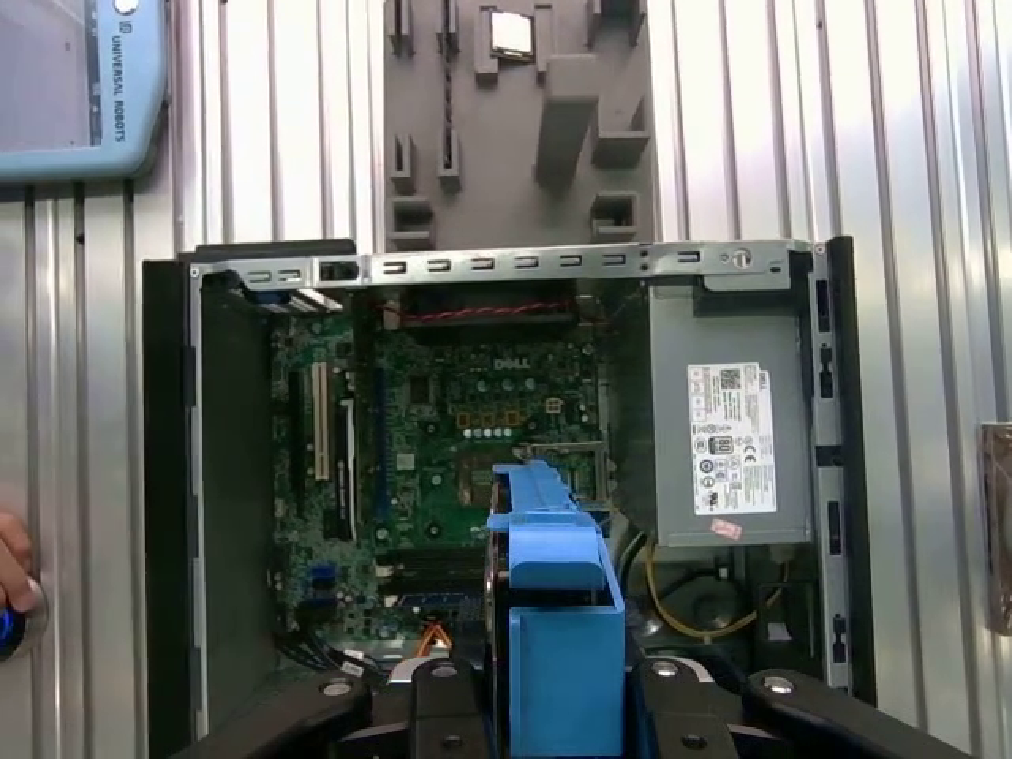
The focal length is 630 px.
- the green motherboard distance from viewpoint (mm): 464
